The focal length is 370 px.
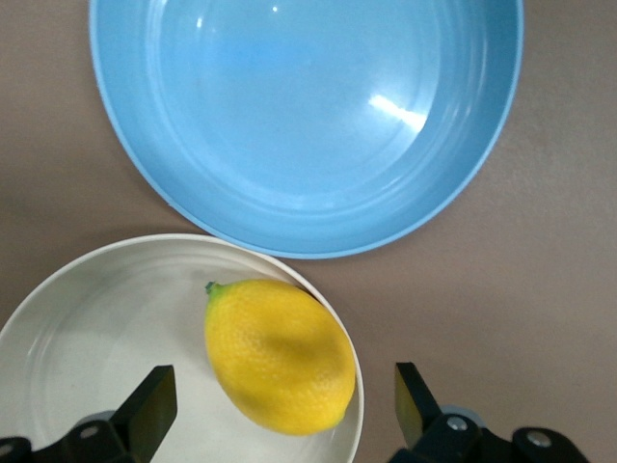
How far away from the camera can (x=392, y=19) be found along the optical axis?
191 millimetres

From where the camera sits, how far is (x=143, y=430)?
0.120 m

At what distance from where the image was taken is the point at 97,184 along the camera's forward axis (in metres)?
0.201

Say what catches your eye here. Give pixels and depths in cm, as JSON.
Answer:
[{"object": "lemon", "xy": [280, 354], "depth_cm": 16.7}, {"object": "cream plate", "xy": [77, 329], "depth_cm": 20.2}]

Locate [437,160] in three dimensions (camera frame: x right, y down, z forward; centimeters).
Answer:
(6.7, -3.8, 19.7)

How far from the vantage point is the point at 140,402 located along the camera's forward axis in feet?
0.392

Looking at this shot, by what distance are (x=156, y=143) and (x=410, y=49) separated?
0.139 m

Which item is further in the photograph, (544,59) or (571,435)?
(571,435)

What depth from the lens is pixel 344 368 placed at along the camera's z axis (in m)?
0.180

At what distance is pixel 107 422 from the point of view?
0.109 m

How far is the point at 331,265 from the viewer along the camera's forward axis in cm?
21.8

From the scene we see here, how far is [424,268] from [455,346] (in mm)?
55

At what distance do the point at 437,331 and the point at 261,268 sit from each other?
115 mm

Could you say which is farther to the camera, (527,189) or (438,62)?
(527,189)

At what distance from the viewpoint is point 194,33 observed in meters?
0.187

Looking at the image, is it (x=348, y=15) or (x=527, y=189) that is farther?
(x=527, y=189)

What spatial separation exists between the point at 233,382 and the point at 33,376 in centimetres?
12.0

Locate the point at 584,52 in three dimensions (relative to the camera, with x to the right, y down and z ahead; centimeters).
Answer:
(15.0, -9.9, 20.3)
